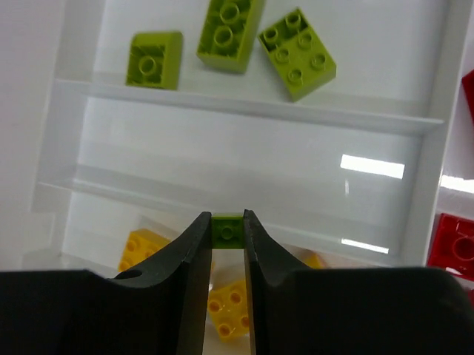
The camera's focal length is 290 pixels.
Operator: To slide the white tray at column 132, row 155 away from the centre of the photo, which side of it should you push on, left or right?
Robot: right
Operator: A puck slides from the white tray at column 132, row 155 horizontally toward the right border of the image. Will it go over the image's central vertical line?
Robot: yes
